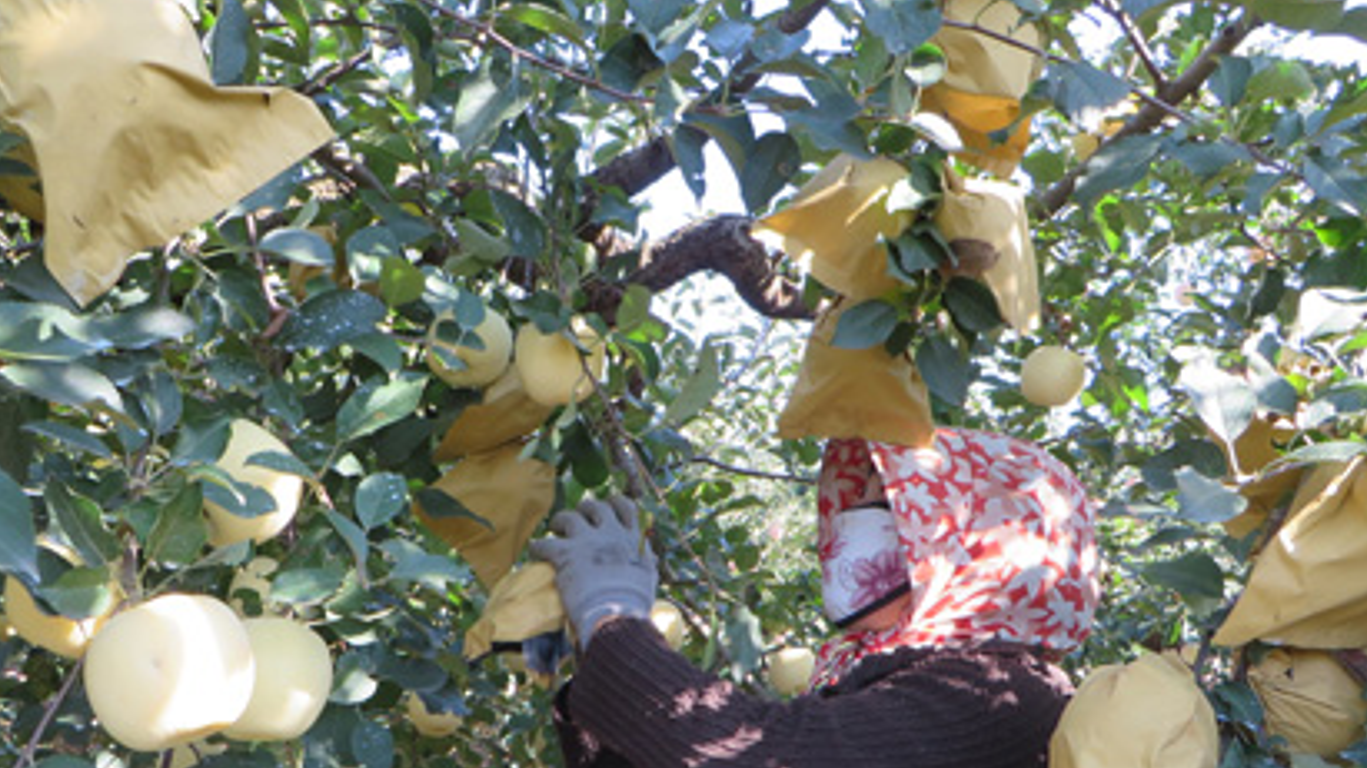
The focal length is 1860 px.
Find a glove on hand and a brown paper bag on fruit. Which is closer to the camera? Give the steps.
Glove on hand: pixel (600, 563), depth ≈ 189.3 cm
Brown paper bag on fruit: pixel (1129, 759), depth ≈ 149.1 cm
Compare the depths: 149.1 < 189.3
Closer to the camera: brown paper bag on fruit
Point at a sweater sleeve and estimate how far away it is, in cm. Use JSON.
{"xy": [833, 749], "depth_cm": 170.3}
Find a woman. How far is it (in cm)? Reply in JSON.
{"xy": [856, 756], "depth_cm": 170.0}
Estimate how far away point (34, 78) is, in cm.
125.5
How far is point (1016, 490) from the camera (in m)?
1.936
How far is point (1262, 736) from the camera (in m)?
1.543
